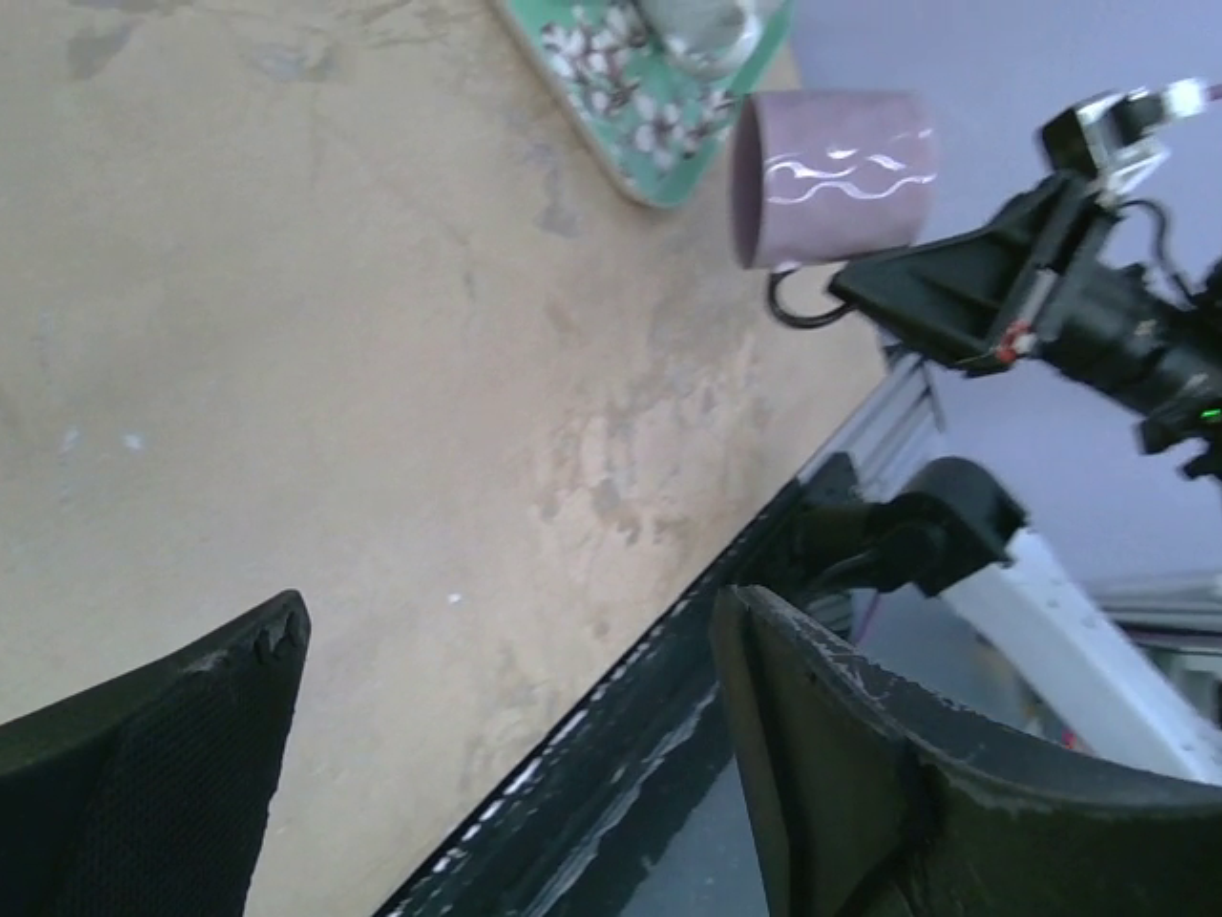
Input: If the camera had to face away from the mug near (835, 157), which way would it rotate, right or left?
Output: left
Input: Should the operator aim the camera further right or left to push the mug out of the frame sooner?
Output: left
